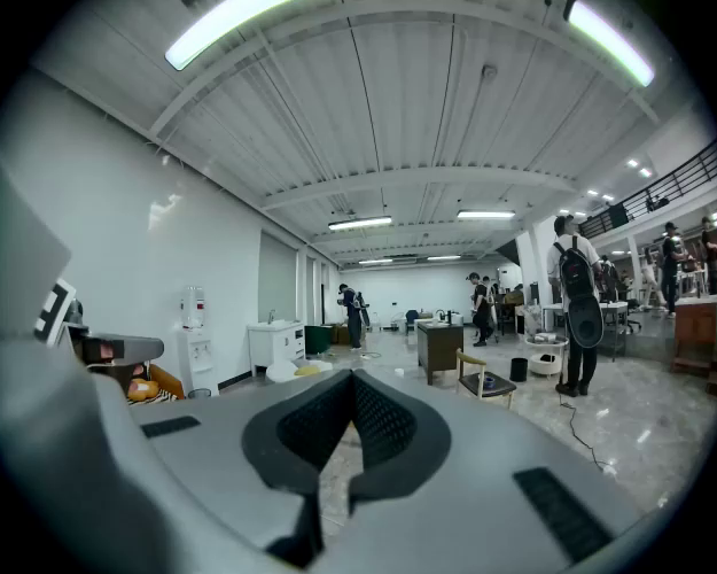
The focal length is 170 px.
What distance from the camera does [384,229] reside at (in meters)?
4.036

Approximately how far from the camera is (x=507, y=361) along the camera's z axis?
2.257m

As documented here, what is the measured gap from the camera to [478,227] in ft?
11.910

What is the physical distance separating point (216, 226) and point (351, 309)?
2949 mm

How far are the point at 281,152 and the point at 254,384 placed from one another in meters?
3.064

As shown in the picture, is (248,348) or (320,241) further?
(320,241)

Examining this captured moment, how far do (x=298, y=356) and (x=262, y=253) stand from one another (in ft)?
6.659

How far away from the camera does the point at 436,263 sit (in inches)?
204.79

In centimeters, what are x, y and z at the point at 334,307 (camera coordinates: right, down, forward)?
(-79.7, 66.6, 566.9)

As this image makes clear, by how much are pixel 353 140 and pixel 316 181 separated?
2.966 ft

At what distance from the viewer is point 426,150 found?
1.751 metres

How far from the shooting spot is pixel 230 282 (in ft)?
6.891

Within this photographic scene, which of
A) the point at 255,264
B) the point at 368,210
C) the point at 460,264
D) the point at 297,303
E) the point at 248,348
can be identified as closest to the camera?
the point at 248,348

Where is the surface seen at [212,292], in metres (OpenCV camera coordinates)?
(-1.845, 0.069, 1.809)

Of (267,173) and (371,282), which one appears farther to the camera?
(371,282)

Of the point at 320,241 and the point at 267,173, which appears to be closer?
the point at 267,173

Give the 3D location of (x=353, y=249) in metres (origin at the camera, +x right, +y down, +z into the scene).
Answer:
(-0.140, -1.142, 5.219)

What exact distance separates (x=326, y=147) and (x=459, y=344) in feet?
9.539

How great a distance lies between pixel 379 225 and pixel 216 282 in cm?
347.8

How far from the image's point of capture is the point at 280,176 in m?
2.092

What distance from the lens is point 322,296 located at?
17.703 feet

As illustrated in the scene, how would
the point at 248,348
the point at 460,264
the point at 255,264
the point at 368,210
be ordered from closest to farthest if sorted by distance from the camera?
the point at 248,348
the point at 255,264
the point at 368,210
the point at 460,264

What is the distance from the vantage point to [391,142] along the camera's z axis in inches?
65.61
